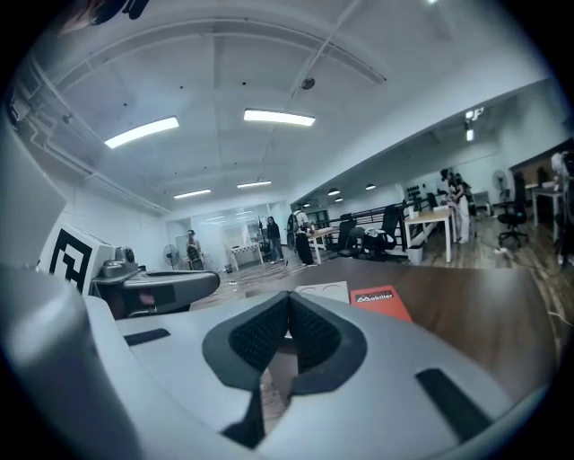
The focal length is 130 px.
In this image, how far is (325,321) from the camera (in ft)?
0.203

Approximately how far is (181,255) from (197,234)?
101.3 cm

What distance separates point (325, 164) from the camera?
3.519 meters

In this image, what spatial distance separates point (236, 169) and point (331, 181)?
127.42 inches

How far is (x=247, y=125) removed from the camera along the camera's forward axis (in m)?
2.618

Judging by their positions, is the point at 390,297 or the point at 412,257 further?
the point at 412,257

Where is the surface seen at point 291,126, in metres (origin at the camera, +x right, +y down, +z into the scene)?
(0.062, -2.571, 2.959)

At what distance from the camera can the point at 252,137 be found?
10.149 feet

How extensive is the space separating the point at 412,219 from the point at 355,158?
1723mm

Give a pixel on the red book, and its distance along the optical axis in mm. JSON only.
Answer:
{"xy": [381, 301], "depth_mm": 365}

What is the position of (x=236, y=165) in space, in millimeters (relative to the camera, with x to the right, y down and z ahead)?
(-1784, -2085, 4147)

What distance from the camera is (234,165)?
162.45 inches

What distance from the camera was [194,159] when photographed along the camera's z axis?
309.9cm

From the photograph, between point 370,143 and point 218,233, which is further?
point 218,233

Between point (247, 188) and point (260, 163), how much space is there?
1.218 metres

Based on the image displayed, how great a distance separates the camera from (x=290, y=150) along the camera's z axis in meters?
4.088

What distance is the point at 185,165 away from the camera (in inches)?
124.99

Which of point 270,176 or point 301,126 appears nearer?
point 301,126

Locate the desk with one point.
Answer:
(475,301)
